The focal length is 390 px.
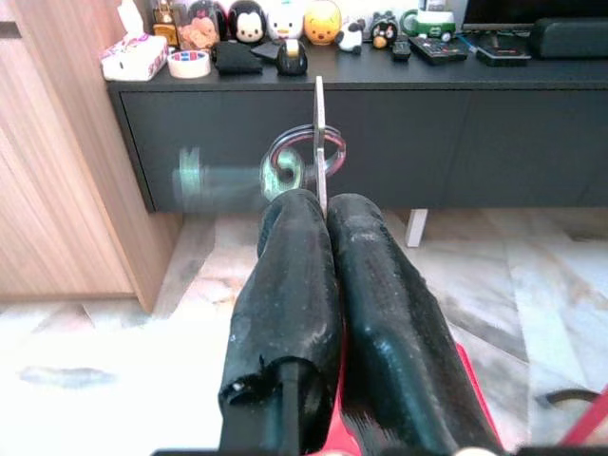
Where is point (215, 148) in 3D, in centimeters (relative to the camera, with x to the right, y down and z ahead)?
(-20.3, -17.6, 91.1)

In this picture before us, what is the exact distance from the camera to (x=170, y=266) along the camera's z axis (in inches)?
46.24

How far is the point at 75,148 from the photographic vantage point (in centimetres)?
72.1

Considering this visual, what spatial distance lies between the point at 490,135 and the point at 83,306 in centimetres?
115.3

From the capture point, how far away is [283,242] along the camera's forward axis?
0.065 metres

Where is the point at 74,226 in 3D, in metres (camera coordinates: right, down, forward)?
(-0.497, 0.010, 0.838)

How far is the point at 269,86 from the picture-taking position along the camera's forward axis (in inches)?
32.67

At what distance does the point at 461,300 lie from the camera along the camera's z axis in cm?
105.4

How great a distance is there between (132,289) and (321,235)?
101.3 centimetres

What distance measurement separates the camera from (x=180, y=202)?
1.007 metres

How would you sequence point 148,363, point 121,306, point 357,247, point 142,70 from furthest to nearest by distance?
point 121,306, point 148,363, point 142,70, point 357,247

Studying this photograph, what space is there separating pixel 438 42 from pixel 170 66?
69.0cm

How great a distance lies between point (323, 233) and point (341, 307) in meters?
0.016

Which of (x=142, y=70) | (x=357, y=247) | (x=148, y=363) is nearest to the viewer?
(x=357, y=247)

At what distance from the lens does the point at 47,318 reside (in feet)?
3.352

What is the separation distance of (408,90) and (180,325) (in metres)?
0.810

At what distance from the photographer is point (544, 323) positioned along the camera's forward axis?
0.988 metres

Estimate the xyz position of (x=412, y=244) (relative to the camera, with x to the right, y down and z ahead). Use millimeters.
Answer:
(362, 72, 1220)

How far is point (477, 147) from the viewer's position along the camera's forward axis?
0.916m

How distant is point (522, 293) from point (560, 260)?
8.45 inches

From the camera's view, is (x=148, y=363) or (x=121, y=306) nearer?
(x=148, y=363)

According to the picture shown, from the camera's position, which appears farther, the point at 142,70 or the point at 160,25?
the point at 160,25

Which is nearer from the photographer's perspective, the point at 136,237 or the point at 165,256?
the point at 136,237
